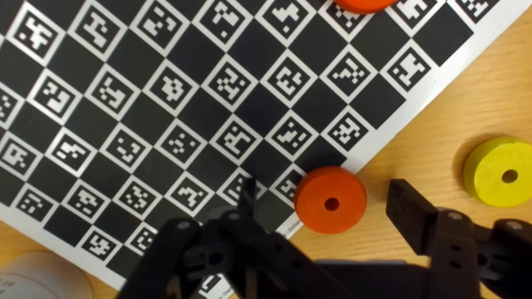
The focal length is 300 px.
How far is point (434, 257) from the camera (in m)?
0.09
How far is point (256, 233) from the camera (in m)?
0.11
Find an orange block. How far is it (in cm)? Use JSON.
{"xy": [316, 214], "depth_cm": 15.6}
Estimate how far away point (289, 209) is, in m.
0.17
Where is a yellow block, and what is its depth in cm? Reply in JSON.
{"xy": [501, 176], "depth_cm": 15.4}
